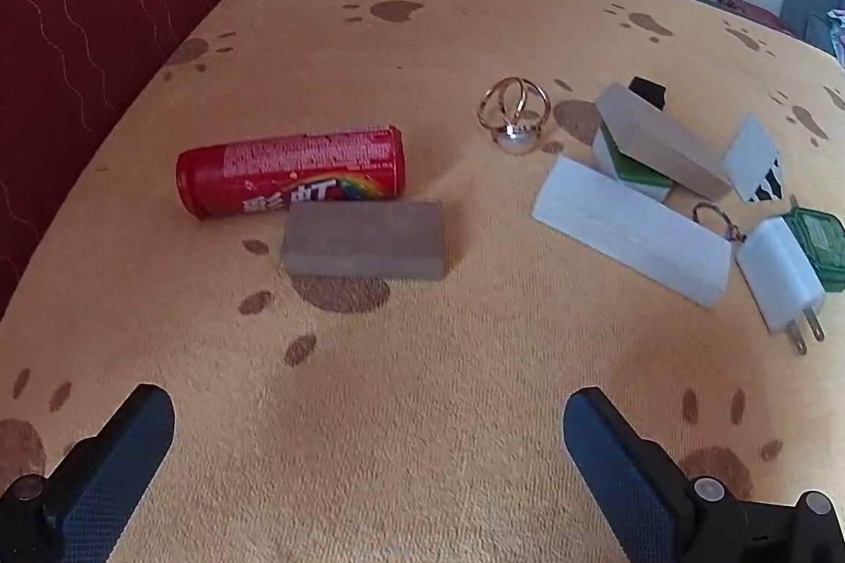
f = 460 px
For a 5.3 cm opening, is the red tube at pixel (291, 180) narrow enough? Yes.
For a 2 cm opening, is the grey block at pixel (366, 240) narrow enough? No.
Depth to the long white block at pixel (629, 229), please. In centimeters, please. 16.2 cm.
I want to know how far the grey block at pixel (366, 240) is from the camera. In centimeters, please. 16.7 cm.
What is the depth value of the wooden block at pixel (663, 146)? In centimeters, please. 15.4 cm.
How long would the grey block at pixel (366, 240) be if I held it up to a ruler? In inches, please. 2.3 in.
